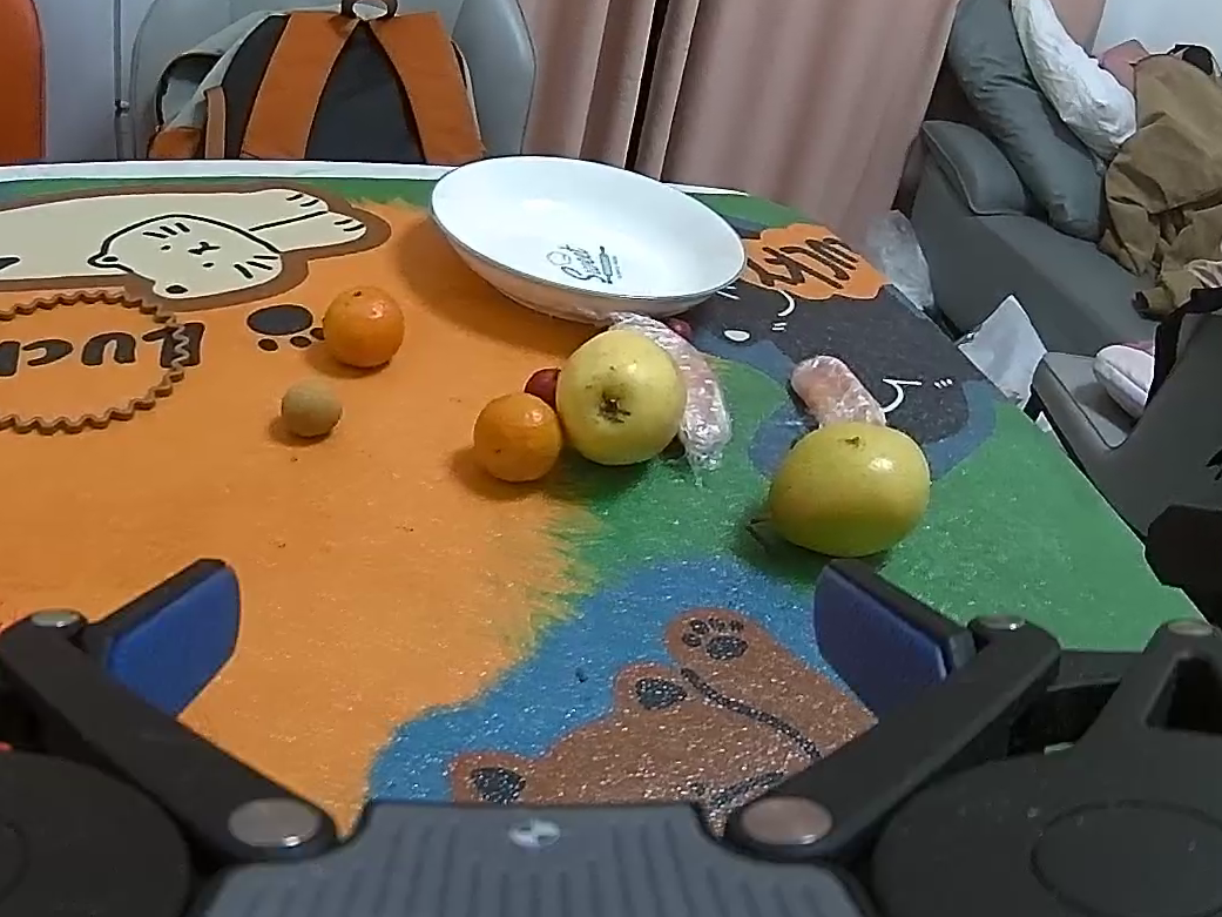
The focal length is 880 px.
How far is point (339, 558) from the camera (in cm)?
33.6
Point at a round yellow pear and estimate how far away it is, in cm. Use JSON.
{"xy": [849, 490], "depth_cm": 35.5}
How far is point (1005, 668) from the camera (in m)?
0.080
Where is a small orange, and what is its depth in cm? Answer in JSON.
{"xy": [360, 321], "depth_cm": 43.1}
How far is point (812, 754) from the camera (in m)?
0.288
